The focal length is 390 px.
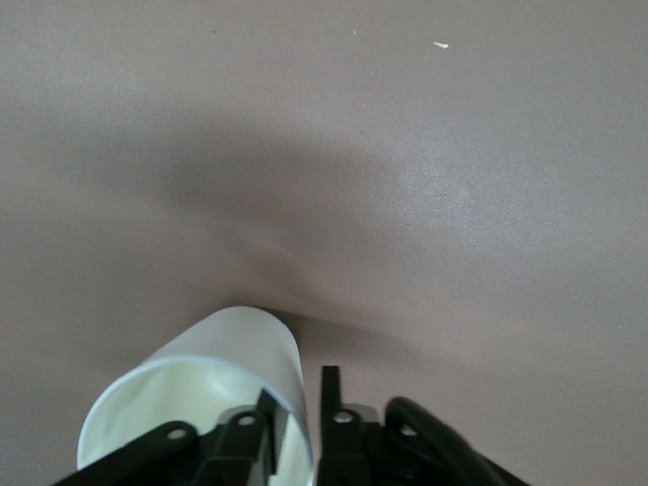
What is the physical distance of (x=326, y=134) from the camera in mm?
184

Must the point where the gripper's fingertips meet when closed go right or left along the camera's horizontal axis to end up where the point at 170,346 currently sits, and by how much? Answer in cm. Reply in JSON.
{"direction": "left", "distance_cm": 4.4}

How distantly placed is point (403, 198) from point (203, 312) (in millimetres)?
116

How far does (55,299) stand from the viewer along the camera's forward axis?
204 mm

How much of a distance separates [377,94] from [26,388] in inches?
9.51

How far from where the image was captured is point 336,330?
0.200 metres

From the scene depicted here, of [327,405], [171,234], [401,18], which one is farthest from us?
[171,234]

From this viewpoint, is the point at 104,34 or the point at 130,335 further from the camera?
the point at 130,335

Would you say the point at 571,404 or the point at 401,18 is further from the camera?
the point at 571,404

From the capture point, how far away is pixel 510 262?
0.626 ft

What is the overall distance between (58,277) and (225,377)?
0.331 ft

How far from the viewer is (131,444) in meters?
0.105

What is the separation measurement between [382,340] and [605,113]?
149 millimetres

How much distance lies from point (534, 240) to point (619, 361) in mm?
78

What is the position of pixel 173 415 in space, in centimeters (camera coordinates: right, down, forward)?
(-6.9, 7.7, 17.6)

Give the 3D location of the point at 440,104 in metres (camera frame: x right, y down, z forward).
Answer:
(0.053, -0.064, 0.180)

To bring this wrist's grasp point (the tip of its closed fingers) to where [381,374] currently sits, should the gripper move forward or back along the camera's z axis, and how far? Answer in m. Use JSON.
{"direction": "forward", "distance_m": 0.039}

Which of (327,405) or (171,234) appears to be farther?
(171,234)

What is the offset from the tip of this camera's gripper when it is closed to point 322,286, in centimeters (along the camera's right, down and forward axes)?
(0.9, -3.9, 3.3)

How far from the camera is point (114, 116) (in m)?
0.187

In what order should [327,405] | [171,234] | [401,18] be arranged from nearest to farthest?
[327,405]
[401,18]
[171,234]

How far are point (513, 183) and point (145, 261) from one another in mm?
185

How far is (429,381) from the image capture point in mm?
203

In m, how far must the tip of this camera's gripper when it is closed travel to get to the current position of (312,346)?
0.039

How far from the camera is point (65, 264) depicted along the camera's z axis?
0.658ft

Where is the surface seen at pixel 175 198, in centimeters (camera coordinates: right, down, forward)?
(-7.4, -2.2, 19.2)

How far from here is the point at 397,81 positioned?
17.9 cm
